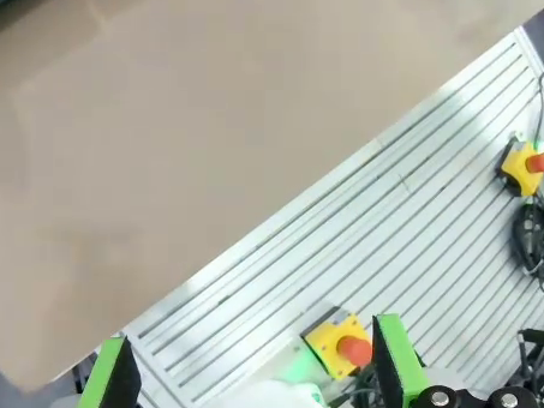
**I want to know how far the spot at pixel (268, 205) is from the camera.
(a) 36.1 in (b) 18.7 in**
(b)

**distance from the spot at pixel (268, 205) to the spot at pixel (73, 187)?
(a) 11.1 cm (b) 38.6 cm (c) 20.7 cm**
(c)

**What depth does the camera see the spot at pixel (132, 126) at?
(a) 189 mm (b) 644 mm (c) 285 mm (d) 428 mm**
(d)

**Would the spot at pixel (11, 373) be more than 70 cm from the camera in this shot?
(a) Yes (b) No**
(b)

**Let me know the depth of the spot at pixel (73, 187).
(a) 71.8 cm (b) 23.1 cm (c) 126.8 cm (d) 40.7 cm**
(d)

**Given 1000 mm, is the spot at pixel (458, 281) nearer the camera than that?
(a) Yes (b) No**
(a)

